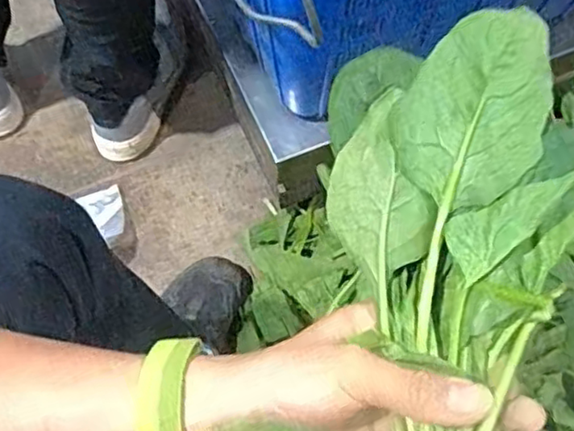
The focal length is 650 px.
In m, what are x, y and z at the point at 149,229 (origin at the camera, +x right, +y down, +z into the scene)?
(-0.200, 0.021, 0.956)

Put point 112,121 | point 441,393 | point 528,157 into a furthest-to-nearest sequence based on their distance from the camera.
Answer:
point 112,121, point 528,157, point 441,393

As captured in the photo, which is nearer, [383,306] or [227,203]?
[383,306]

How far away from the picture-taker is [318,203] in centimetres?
92.2

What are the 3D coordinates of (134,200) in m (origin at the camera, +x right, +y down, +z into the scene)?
(-0.226, -0.022, 0.974)

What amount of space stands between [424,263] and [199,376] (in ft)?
0.414

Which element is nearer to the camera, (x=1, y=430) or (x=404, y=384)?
(x=404, y=384)

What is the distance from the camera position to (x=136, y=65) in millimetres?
863

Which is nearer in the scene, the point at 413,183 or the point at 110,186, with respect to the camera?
the point at 413,183

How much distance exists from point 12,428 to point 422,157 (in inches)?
9.69

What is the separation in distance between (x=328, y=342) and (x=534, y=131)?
14.9 cm

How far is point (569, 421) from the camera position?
2.111 ft

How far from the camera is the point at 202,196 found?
0.975 m

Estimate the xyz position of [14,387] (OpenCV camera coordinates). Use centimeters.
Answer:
(-13.4, 8.4, 32.6)

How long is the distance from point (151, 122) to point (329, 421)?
755 mm

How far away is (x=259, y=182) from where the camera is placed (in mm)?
985

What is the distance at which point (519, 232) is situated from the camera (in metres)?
0.308

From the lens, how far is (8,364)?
334 mm

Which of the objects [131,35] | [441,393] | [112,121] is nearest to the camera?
[441,393]

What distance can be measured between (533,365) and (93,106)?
0.645 m

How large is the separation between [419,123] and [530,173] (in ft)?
0.206

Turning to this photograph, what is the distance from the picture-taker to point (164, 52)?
1.028 m

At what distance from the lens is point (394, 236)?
1.089 feet
